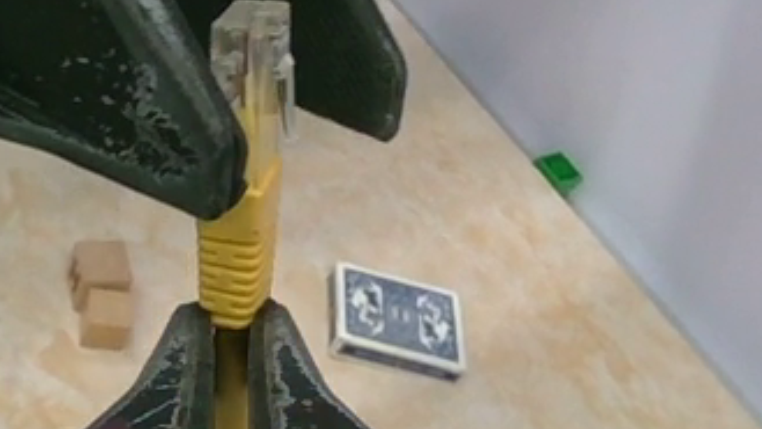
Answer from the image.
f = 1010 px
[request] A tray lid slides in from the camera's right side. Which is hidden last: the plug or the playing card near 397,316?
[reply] The plug
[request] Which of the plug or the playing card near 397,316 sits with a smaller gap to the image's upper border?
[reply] The plug
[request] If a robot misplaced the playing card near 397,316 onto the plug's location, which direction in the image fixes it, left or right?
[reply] Right
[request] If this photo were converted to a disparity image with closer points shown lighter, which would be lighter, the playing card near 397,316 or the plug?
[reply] The plug
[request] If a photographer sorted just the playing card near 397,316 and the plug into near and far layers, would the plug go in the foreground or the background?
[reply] The foreground
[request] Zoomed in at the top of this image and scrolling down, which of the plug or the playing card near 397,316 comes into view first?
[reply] The plug
